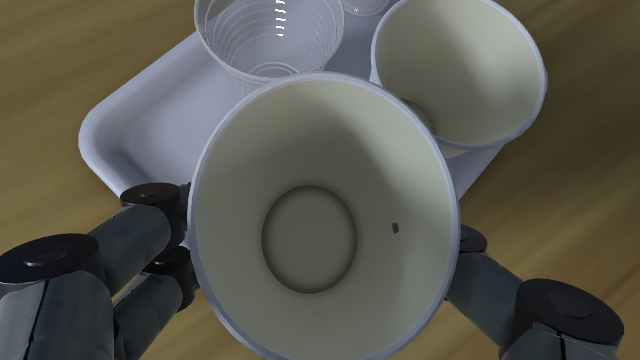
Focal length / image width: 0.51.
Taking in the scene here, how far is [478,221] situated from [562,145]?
9.2cm

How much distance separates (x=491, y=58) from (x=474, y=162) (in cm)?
6.8

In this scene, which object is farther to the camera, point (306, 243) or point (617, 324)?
point (306, 243)

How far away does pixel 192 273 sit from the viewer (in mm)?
109

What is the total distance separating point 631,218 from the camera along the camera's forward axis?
23.8 cm

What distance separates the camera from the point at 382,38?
0.158 m

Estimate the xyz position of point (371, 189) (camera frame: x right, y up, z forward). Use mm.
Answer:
(21, -4, 139)

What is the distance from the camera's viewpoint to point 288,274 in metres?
0.160

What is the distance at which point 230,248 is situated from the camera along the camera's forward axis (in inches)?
4.29

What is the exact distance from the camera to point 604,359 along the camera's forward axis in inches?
2.46

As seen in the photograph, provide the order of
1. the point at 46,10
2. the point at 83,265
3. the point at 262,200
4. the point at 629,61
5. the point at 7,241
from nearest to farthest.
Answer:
1. the point at 83,265
2. the point at 262,200
3. the point at 7,241
4. the point at 46,10
5. the point at 629,61

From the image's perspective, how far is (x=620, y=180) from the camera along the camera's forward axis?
0.245 m

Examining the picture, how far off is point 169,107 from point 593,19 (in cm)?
34.2

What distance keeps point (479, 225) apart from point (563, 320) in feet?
0.534

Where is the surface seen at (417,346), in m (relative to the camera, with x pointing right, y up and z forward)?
(0.058, -0.100, 0.202)

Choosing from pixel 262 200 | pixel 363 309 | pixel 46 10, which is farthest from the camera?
pixel 46 10

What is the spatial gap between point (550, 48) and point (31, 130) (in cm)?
37.4

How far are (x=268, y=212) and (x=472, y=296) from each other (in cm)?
10.3

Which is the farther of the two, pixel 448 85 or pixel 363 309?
pixel 448 85

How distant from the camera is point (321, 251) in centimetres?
16.4

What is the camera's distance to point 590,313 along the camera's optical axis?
7.3cm

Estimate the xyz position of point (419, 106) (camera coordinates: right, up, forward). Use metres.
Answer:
(0.069, 0.051, 0.232)

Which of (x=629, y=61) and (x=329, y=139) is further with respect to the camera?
(x=629, y=61)
